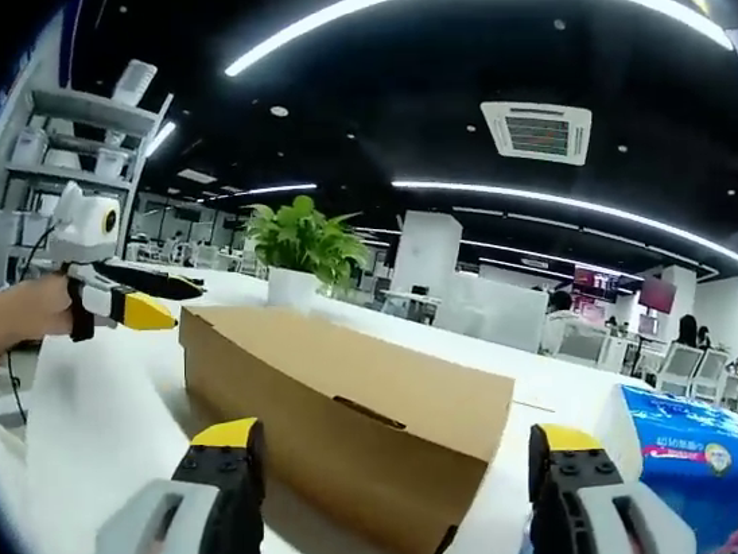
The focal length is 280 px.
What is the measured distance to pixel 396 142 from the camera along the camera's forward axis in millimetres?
3241

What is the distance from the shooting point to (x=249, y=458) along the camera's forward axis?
0.252 feet

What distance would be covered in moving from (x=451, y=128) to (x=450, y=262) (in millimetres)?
2801

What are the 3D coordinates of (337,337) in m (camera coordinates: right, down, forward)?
(-0.031, 0.059, 0.274)

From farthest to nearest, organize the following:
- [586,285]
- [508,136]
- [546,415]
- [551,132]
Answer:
[586,285] > [508,136] > [551,132] > [546,415]

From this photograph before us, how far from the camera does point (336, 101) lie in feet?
8.539

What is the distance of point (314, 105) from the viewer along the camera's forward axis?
8.967 feet

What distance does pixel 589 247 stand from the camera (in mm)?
4237

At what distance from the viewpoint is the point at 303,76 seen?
2.217 m

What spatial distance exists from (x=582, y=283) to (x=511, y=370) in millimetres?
3050

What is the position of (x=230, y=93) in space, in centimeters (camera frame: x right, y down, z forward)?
(-163.4, -215.9, 251.0)

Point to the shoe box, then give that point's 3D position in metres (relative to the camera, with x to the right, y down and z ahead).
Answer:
(338,409), at (-0.016, 0.067, 0.133)

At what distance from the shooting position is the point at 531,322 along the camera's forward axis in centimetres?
98.3

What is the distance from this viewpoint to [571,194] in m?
2.986

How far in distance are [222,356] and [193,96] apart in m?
3.847

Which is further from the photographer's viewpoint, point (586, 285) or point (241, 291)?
point (586, 285)

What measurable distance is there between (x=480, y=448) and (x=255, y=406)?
0.494 feet

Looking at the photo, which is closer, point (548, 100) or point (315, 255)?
point (315, 255)
